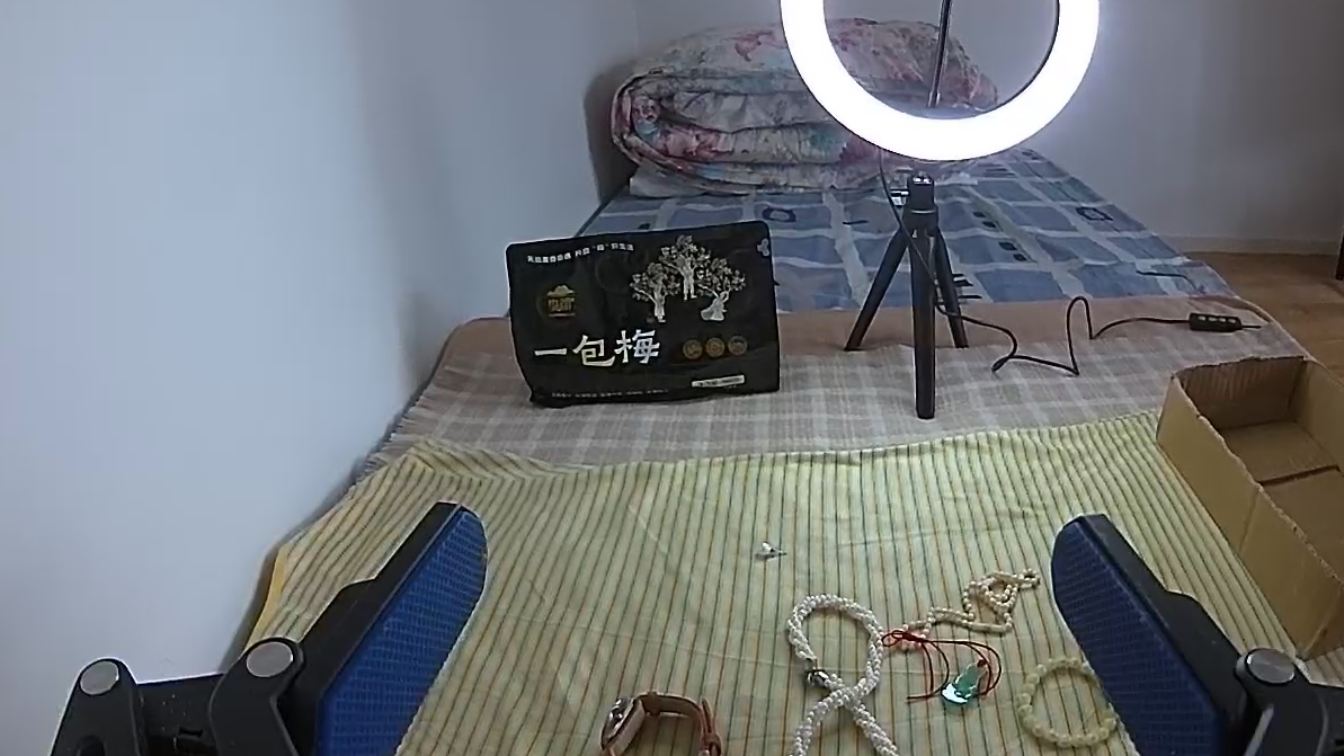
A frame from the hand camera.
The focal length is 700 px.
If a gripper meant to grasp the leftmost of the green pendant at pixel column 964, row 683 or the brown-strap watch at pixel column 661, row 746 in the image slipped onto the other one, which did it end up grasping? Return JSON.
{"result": "the green pendant"}
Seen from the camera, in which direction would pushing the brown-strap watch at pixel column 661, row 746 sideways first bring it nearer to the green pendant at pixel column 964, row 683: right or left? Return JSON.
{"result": "right"}
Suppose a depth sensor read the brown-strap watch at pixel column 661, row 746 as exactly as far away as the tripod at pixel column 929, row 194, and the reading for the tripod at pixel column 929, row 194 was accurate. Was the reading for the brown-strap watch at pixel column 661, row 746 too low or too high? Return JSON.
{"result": "too high"}
